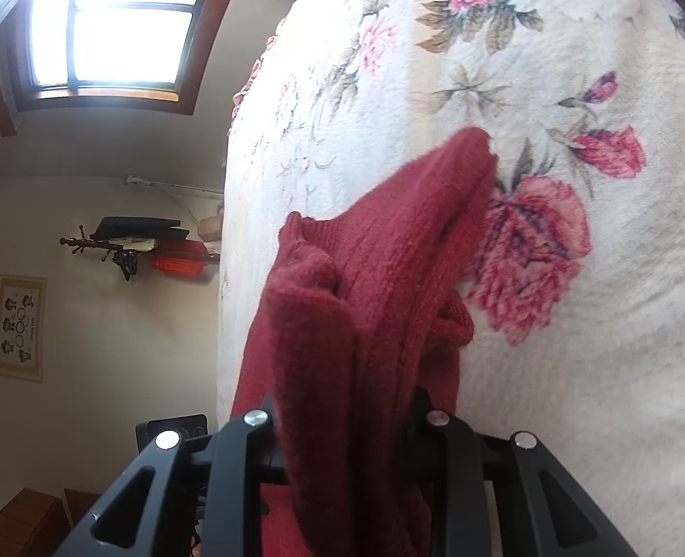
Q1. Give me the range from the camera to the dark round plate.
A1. I can't tell, because I don't see any dark round plate.

Q2. What distance separates the coat rack from the camera?
A2. I'd estimate 5.8 ft.

Q3. What depth would a depth sensor at the camera report for the spot at (96, 309)?
A3. It's roughly 5.9 ft from the lens.

Q4. Which one is closer to the lens, the spot at (163, 161) or the spot at (305, 392), in this image?
A4. Pretty sure it's the spot at (305, 392).

